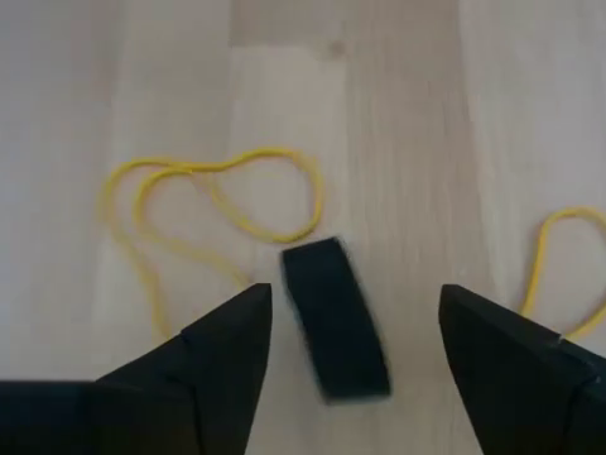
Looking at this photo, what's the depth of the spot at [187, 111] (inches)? Approximately 6 in
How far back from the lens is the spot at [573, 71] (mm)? Approximately 154 mm
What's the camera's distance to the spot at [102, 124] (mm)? Approximately 167 mm
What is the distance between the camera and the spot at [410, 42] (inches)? Approximately 6 in
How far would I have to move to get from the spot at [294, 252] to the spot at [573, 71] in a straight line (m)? Approximately 0.13 m
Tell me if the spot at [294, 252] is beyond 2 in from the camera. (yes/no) Yes
